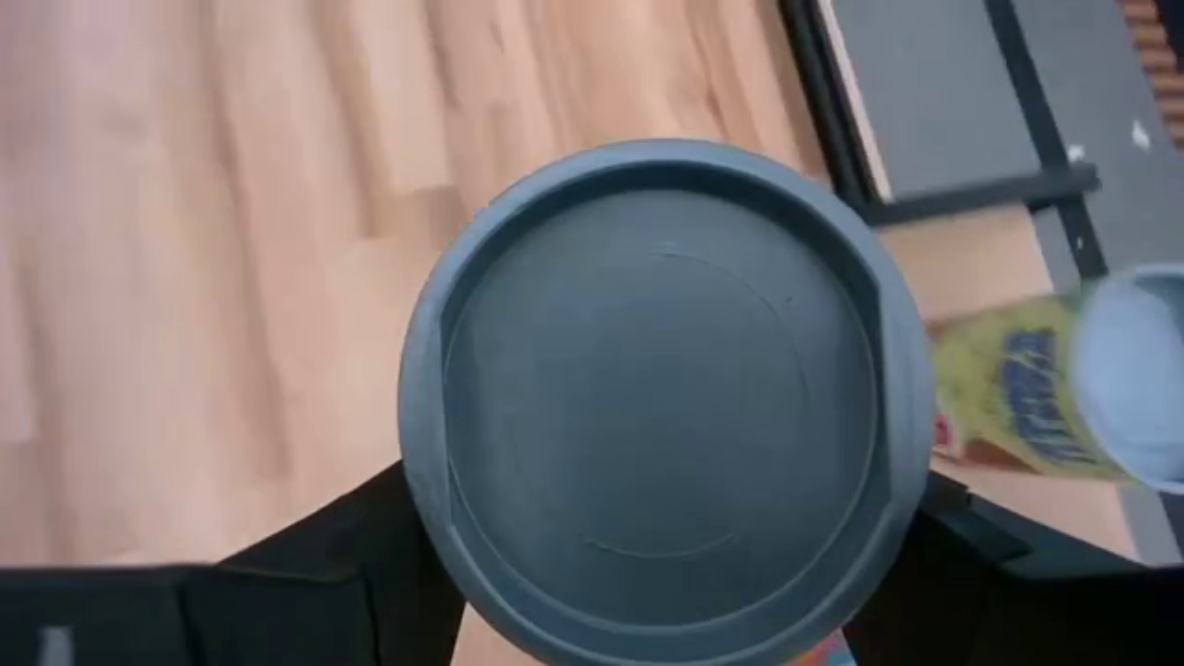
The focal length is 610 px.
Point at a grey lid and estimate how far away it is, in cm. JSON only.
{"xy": [659, 400], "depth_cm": 9.3}
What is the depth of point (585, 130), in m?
0.41
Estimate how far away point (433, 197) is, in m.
0.40
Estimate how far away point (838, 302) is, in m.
0.09
